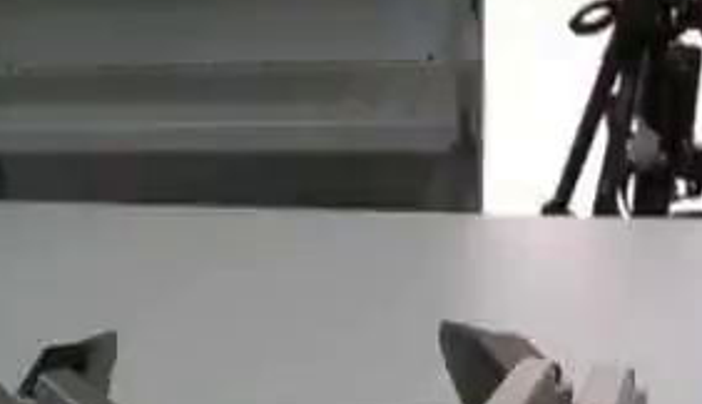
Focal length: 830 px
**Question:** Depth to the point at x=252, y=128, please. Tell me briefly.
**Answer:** Approximately 1.10 meters.

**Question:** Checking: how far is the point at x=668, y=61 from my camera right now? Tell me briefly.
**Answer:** Somewhere near 1.01 meters.

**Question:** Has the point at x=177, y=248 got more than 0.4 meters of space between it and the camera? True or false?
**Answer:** true

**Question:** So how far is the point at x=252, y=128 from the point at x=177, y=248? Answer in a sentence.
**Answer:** The distance is about 0.56 meters.

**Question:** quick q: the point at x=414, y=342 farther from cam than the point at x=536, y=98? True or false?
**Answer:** false

